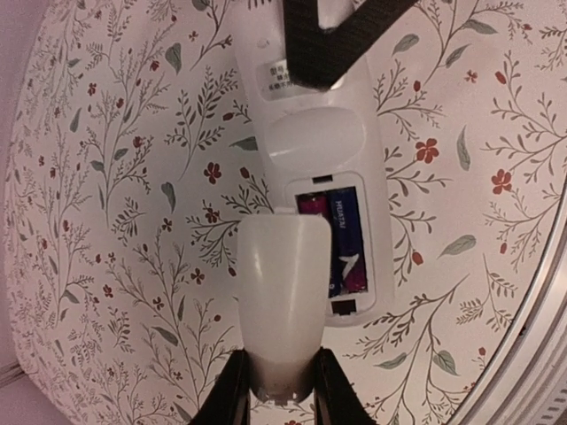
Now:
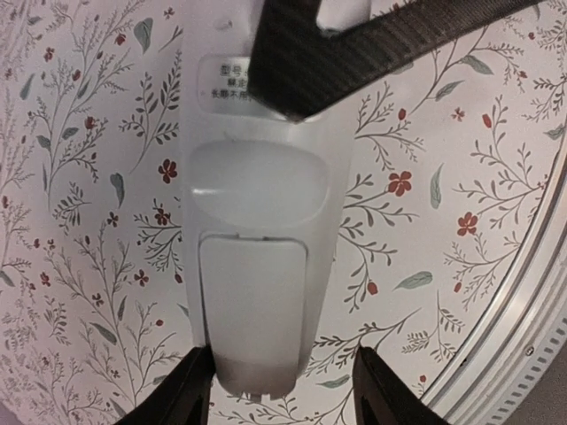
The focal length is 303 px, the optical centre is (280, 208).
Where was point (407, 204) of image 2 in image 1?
[438, 170]
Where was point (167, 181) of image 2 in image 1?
[213, 182]
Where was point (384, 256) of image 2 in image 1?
[424, 224]
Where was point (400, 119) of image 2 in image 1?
[416, 90]
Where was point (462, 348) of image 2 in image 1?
[518, 314]
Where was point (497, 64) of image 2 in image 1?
[499, 22]
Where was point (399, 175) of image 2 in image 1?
[424, 143]
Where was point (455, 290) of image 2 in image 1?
[502, 252]
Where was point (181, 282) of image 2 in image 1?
[234, 274]
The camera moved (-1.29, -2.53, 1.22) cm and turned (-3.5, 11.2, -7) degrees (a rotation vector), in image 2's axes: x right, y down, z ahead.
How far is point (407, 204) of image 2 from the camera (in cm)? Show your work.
Same point in image 1: (438, 170)
Lens distortion: too large to triangulate
Depth by eye ≈ 19.9 cm
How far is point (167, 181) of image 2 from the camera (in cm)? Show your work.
Same point in image 1: (213, 182)
Lens distortion: too large to triangulate
Depth by eye ≈ 21.7 cm
